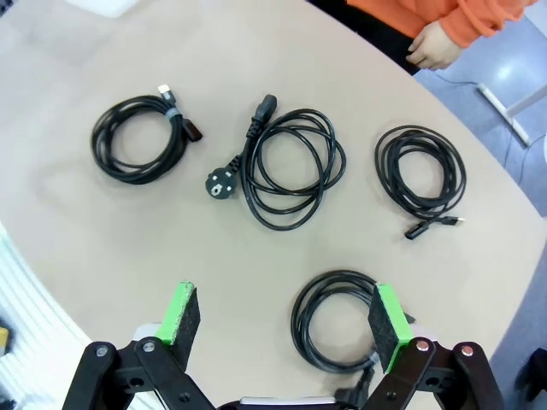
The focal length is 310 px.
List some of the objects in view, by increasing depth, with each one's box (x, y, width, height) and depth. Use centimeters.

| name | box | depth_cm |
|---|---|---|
| coiled black cable | [206, 96, 140, 135] | 34.5 |
| coiled black cable | [291, 270, 84, 103] | 36.3 |
| coiled black cable | [91, 85, 111, 99] | 37.2 |
| coiled black cable | [374, 125, 93, 114] | 38.2 |

